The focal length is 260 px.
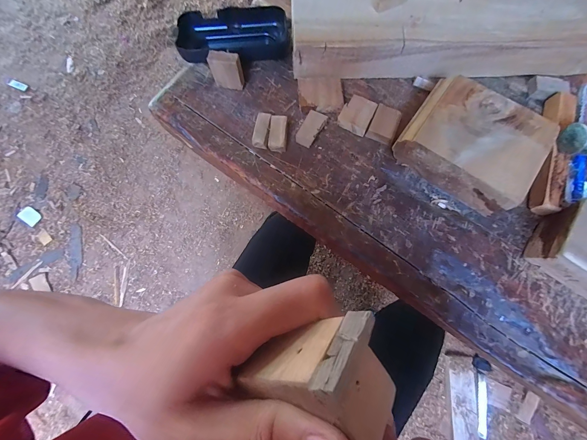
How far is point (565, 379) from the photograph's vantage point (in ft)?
0.672

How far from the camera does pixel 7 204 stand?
45.19 inches

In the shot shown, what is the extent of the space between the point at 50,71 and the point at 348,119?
1942 mm

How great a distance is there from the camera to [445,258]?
0.228 metres

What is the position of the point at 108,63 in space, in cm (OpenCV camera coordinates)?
(-100.4, -85.0, 143.9)

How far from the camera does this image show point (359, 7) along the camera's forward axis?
26.1 centimetres

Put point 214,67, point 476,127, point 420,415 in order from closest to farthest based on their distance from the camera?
1. point 476,127
2. point 214,67
3. point 420,415

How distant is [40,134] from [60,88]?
284 millimetres

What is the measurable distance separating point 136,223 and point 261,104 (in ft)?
3.610

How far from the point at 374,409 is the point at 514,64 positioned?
0.352 m

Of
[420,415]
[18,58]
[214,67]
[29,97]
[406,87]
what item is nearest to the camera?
[214,67]

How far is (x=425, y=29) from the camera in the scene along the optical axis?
0.824 feet

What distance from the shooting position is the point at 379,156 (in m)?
0.253

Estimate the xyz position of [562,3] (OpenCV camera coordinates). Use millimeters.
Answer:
(272, -219, 268)

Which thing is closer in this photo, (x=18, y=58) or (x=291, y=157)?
(x=291, y=157)

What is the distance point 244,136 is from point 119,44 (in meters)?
1.808

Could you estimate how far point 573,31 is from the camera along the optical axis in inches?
10.13

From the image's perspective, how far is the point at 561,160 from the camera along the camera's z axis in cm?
23.7

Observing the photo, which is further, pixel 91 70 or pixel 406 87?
pixel 91 70

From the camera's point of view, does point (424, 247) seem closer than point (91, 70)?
Yes

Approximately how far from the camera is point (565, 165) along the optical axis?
0.768 ft

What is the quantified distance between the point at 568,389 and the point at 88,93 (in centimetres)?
186.0

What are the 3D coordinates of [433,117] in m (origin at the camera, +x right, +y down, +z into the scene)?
(0.118, -0.086, 0.222)
